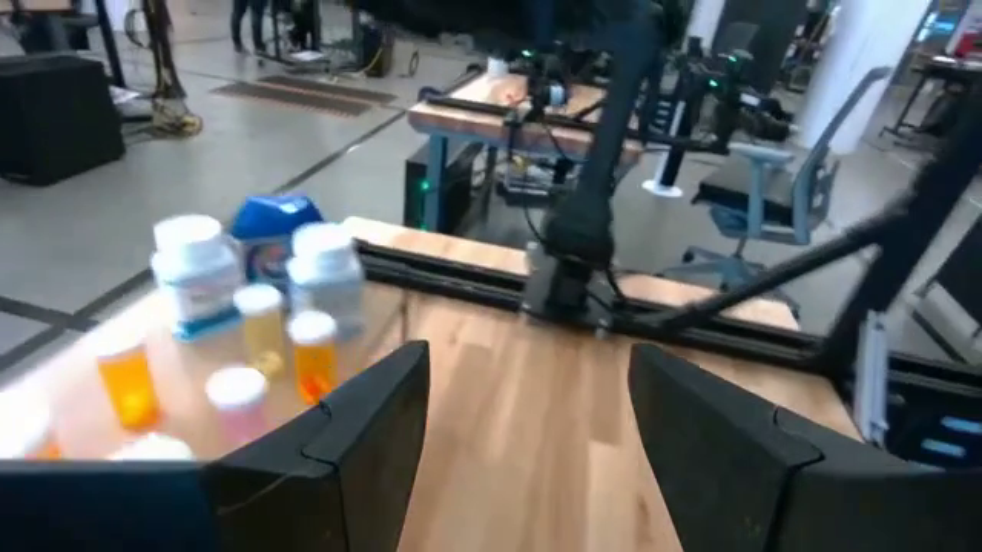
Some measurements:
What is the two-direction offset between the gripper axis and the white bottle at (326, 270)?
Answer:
132mm left, 60mm down
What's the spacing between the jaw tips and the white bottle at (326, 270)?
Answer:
approximately 282mm
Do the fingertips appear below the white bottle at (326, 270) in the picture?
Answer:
yes
